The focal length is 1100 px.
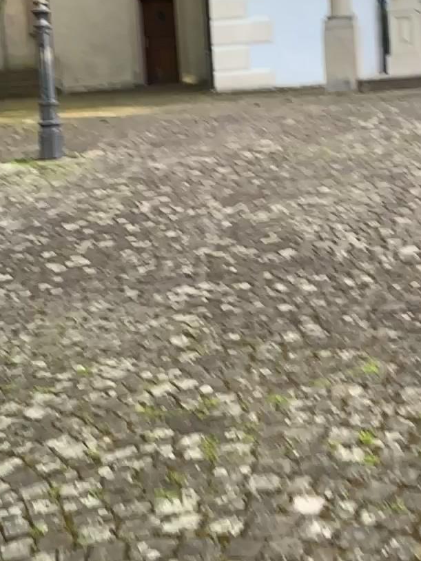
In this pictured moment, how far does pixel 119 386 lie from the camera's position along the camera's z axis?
139 inches

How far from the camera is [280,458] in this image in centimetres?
285

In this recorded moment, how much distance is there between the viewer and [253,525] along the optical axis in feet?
8.31

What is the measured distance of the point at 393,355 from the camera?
3.47 meters

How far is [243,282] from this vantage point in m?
4.46

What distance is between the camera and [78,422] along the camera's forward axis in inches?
129
